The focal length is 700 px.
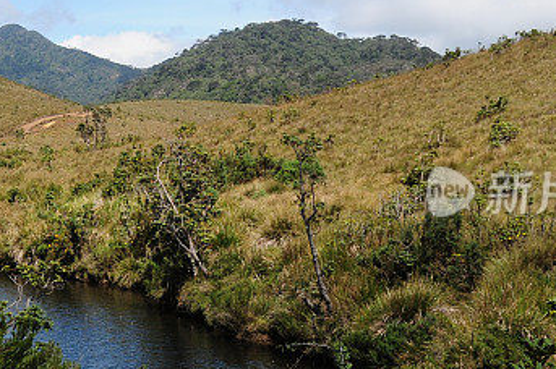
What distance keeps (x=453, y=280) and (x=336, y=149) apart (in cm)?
1768

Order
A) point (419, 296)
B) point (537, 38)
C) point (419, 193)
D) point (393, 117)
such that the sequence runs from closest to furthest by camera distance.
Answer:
1. point (419, 296)
2. point (419, 193)
3. point (393, 117)
4. point (537, 38)

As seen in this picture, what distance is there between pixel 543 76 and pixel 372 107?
26.6 ft

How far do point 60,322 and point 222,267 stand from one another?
14.4ft

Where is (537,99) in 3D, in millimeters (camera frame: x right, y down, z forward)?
(11010, -3703, 33613)

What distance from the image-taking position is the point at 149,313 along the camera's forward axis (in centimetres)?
1762

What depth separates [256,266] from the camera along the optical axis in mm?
17531

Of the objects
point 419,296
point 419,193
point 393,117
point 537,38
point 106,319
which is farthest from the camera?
point 537,38

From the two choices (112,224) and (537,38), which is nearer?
(112,224)

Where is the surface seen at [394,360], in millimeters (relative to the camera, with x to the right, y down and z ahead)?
(1890, 2982, 12443)

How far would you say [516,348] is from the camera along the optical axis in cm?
944

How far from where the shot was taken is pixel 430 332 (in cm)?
1272

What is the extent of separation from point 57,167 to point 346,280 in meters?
24.1

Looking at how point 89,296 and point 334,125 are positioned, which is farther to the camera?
point 334,125

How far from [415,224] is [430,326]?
375 cm

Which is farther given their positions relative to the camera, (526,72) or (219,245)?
(526,72)

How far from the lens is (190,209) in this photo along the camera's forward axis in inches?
757

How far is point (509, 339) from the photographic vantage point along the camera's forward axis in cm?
1030

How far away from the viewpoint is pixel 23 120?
6601 centimetres

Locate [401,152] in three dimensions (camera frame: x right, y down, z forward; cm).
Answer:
(463, -122, 2905)

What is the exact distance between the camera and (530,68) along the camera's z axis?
1541 inches

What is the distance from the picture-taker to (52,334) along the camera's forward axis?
48.2 feet

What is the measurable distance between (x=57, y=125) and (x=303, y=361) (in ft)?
180
